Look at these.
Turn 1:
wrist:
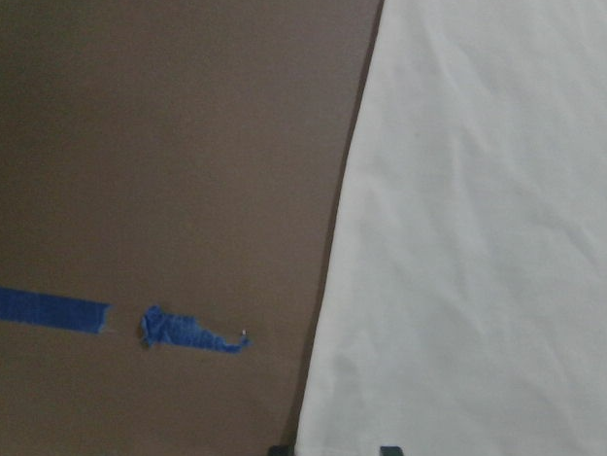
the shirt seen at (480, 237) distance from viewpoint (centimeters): 18.1
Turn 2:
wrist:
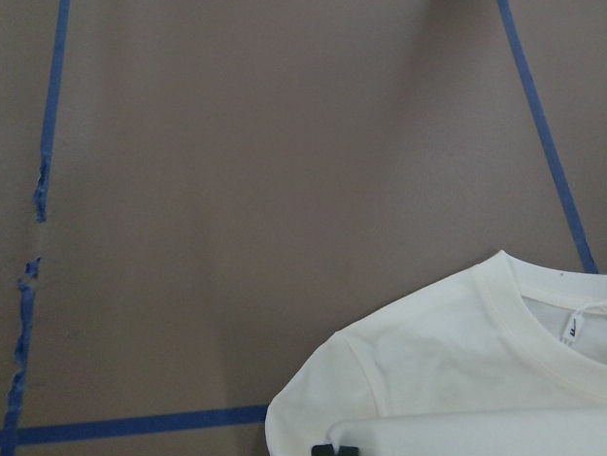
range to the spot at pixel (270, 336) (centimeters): 30.5
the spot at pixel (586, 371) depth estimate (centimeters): 29.5
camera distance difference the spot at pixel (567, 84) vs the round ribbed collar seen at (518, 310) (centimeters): 7.1
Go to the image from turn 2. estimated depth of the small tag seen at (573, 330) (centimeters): 30.6
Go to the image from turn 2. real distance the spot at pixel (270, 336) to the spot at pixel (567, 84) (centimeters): 32.3
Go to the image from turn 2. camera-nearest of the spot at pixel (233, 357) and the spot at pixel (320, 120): spot at pixel (233, 357)
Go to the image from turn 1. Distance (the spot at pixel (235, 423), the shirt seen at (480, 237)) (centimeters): 11.6
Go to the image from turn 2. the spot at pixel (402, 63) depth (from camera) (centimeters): 38.7
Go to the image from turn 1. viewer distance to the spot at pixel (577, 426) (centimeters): 17.9
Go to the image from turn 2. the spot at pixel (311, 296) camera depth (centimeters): 31.4
